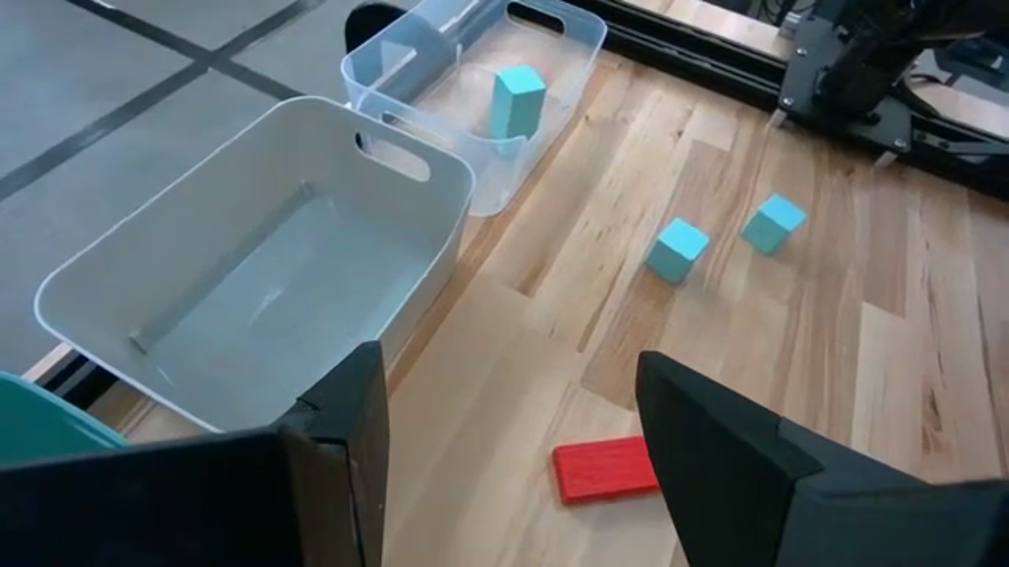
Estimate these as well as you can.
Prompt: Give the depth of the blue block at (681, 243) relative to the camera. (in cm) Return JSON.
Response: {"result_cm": 35.6}

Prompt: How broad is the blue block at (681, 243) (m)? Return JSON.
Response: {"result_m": 0.029}

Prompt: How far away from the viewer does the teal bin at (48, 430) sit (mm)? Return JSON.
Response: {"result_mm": 230}

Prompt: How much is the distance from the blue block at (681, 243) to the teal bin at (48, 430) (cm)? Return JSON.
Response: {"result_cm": 36.6}

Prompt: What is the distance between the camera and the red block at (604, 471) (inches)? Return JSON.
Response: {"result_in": 10.9}

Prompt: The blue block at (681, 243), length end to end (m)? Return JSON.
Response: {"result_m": 0.041}

